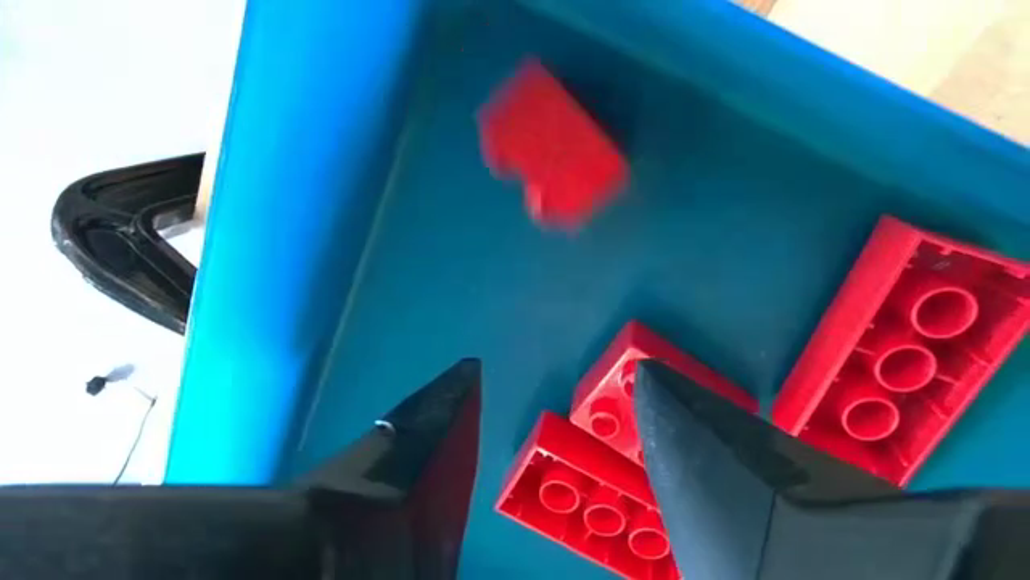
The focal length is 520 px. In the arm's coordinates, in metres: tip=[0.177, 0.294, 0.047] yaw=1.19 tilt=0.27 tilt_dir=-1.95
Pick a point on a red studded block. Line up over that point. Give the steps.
Red studded block: at (602, 400)
Where the gripper would land: (602, 294)
Offset right in the picture: about 0.004 m
Offset up in the picture: about -0.026 m
Picture right, in the arm's axes = (cos(yaw), sin(yaw)) = (cos(1.19), sin(1.19)) = (0.372, 0.928)
Picture up, in the arm's axes = (-sin(yaw), cos(yaw)) = (-0.928, 0.372)
Move = offset right * picture right + offset up * picture up = 0.004 * (0.372, 0.928) + (-0.026) * (-0.928, 0.372) = (0.026, -0.006) m
New position = tip + move = (0.177, 0.294) + (0.026, -0.006) = (0.203, 0.288) m
Distance to move = sqrt(0.026^2 + (-0.006)^2) = 0.027 m
Lined up to begin with (within 0.02 m)? 0.027 >= 0.02, so no
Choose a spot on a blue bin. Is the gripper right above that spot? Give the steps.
Blue bin: at (383, 271)
Where the gripper would land: (602, 294)
Offset right in the picture: about -0.073 m
Offset up in the picture: about 0.003 m
Picture right, in the arm's axes = (cos(yaw), sin(yaw)) = (cos(1.19), sin(1.19)) = (0.372, 0.928)
Picture up, in the arm's axes = (-sin(yaw), cos(yaw)) = (-0.928, 0.372)
Move = offset right * picture right + offset up * picture up = -0.073 * (0.372, 0.928) + 0.003 * (-0.928, 0.372) = (-0.030, -0.067) m
New position = tip + move = (0.177, 0.294) + (-0.030, -0.067) = (0.147, 0.227) m
Distance to move = sqrt((-0.030)^2 + (-0.067)^2) = 0.073 m
Lined up (within 0.02 m)? 0.073 >= 0.02, so no
